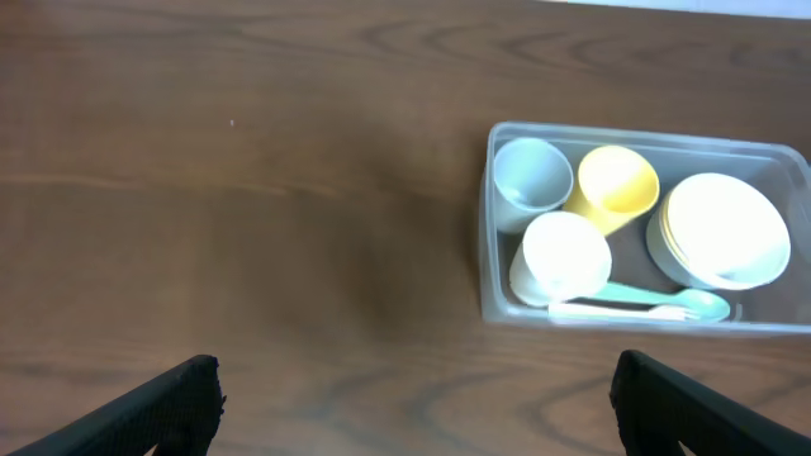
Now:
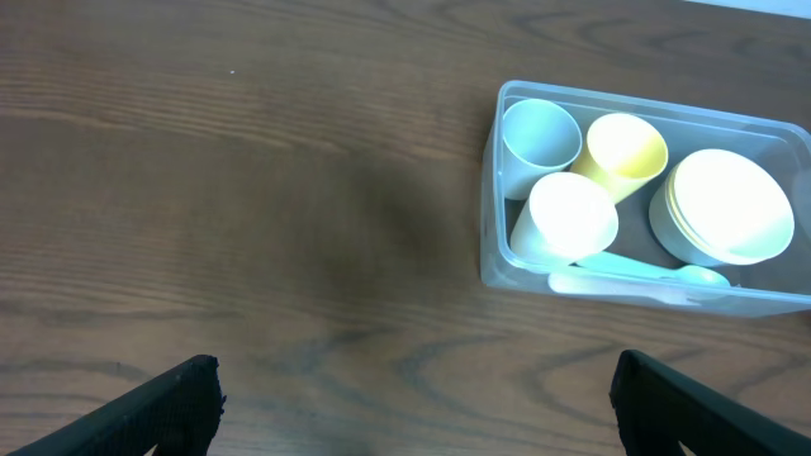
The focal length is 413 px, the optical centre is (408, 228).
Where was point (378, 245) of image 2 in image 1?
[380, 287]
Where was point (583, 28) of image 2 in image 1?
[574, 48]
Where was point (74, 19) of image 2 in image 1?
[80, 81]
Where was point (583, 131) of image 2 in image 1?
[574, 167]
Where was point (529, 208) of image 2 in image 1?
[523, 252]
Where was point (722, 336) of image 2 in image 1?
[724, 358]
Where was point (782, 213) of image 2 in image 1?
[777, 238]
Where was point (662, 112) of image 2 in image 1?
[651, 141]
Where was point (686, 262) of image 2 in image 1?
[685, 286]
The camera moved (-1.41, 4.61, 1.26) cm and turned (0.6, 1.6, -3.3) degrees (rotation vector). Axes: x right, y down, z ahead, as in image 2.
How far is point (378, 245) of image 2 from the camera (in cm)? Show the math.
Match in image 1: (380, 287)
Lens distortion: small
With the camera's turn undone = (380, 287) rotated by (-0.6, -1.6, 3.3) degrees = (365, 290)
Shift in y = 290 - 245 = 45 px
Pixels from centre = 290 - 228 = 62 px
Depth = (focal length × move down - pixels from centre × move ahead) / shift = (413 × 4.61 - 62 × 1.26) / 45 = (1903.93 - 78.12) / 45 = 1825.81 / 45 = 40.6 cm
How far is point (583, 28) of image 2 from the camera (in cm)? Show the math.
Match in image 1: (574, 48)
Lens distortion: small
With the camera's turn undone = (574, 48) rotated by (-0.6, -1.6, 3.3) degrees = (570, 64)
Shift in y = 64 - 28 = 36 px
Pixels from centre = 64 - 228 = -164 px
Depth = (focal length × move down - pixels from centre × move ahead) / shift = (413 × 4.61 - (-164) × 1.26) / 36 = (1903.93 - (-206.64)) / 36 = 2110.57 / 36 = 58.6 cm
